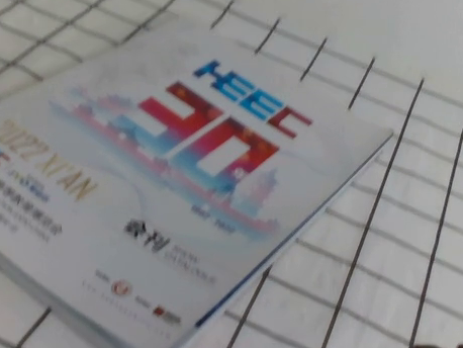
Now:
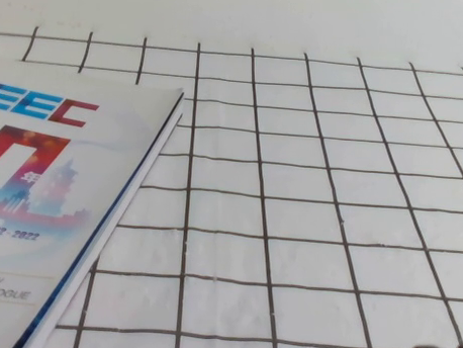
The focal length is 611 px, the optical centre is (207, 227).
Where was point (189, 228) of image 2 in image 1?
[357, 265]
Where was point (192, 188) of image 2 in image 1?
[371, 227]
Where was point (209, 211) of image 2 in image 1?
[379, 255]
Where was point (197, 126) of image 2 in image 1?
[394, 167]
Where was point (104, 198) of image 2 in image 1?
[294, 214]
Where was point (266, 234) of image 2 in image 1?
[424, 296]
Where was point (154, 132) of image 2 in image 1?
[353, 162]
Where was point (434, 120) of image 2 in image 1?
out of view
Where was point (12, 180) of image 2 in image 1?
[224, 171]
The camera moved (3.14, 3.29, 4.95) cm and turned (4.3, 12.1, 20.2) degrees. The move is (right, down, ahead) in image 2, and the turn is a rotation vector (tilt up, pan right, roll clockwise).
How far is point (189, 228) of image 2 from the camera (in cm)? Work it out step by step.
Match in image 1: (357, 265)
Lens distortion: small
Without the rotation = (357, 265) rotated by (-4.3, -12.1, -20.2) degrees = (240, 278)
Disparity in x = 240 − 189 = 51 px
Pixels from centre = 240 − 207 = 33 px
Depth = (focal length × move right − pixels from centre × move ahead) / disparity = (611 × 3.14 − 33 × 4.95) / 51 = (1918.54 − 163.35) / 51 = 1755.19 / 51 = 34.4 cm
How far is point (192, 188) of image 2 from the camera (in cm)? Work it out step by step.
Match in image 1: (371, 227)
Lens distortion: small
Without the rotation = (371, 227) rotated by (-4.3, -12.1, -20.2) degrees = (239, 239)
Disparity in y = 239 − 188 = 51 px
Pixels from centre = 239 − 227 = 12 px
Depth = (focal length × move down − pixels from centre × move ahead) / disparity = (611 × 3.29 − 12 × 4.95) / 51 = (2010.19 − 59.4) / 51 = 1950.79 / 51 = 38.3 cm
